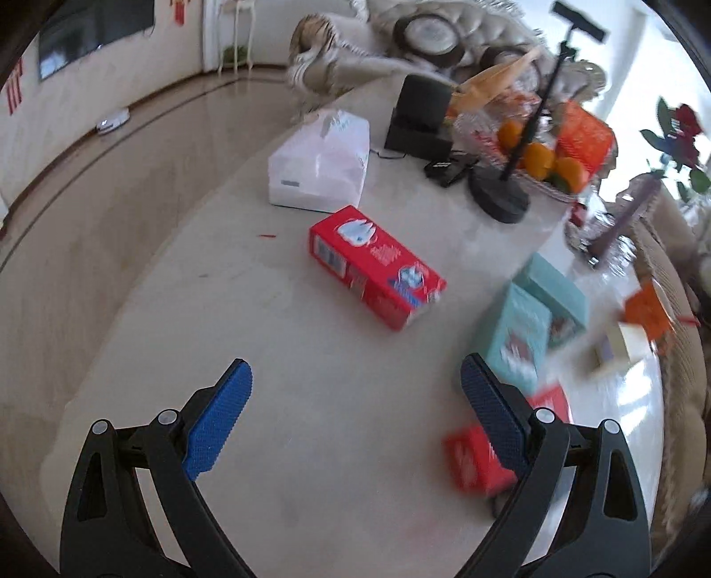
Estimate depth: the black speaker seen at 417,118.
13 in
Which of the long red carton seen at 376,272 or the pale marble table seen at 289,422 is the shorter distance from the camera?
The pale marble table
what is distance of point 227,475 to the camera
5 in
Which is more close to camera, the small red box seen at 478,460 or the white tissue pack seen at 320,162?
The small red box
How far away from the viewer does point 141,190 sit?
39 in
